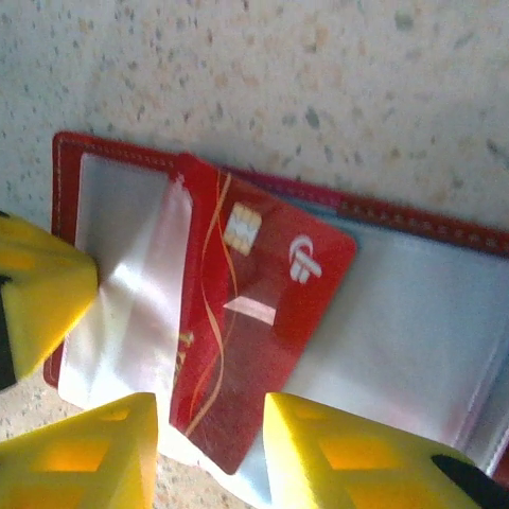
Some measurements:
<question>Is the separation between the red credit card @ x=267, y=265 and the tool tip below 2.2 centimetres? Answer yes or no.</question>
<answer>no</answer>
